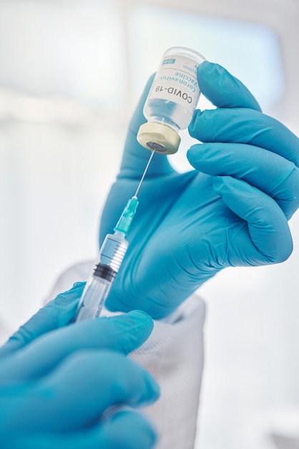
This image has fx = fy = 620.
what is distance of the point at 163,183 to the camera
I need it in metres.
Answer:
0.346 metres
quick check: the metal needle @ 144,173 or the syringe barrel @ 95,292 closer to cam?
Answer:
the syringe barrel
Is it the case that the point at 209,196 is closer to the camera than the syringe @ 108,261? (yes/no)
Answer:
no
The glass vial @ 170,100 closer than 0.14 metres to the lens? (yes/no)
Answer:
no
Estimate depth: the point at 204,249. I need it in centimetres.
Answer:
28.8 centimetres
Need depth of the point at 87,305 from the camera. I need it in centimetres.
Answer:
24.0 centimetres
